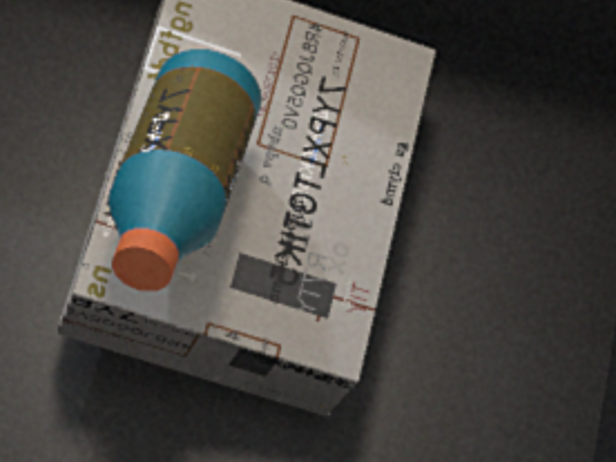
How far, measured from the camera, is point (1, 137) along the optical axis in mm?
1176

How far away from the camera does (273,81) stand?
111.6 cm

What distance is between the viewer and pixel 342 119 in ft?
3.668

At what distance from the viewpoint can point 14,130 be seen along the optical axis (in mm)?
1179

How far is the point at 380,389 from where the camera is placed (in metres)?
1.126

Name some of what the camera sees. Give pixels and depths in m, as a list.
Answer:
- bottle [181,164]: 0.990 m
- box [286,204]: 1.090 m

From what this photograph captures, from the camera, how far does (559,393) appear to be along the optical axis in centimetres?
113.2
